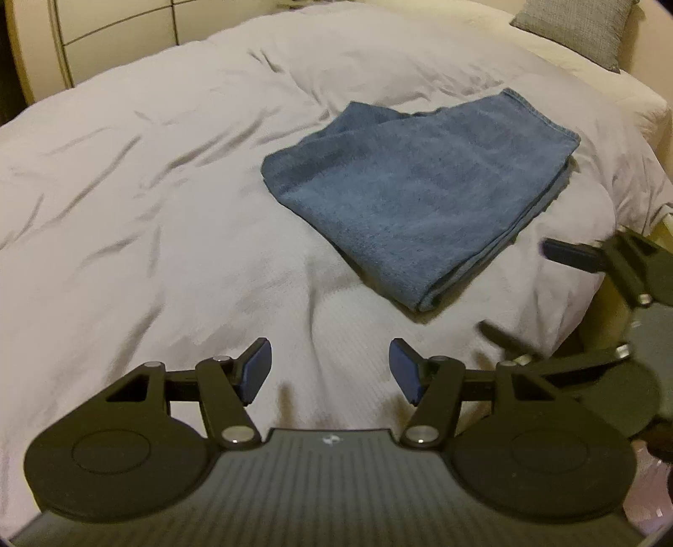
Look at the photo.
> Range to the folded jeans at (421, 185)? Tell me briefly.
The folded jeans at (421, 185) has a depth from the camera of 294 millimetres.
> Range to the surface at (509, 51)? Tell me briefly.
The surface at (509, 51) has a depth from the camera of 662 millimetres.
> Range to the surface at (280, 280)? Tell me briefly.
The surface at (280, 280) has a depth from the camera of 218 millimetres.
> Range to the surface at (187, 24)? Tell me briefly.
The surface at (187, 24) has a depth from the camera of 1454 millimetres.
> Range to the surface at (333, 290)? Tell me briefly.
The surface at (333, 290) has a depth from the camera of 224 millimetres.
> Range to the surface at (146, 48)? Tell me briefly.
The surface at (146, 48) has a depth from the camera of 1419 millimetres.
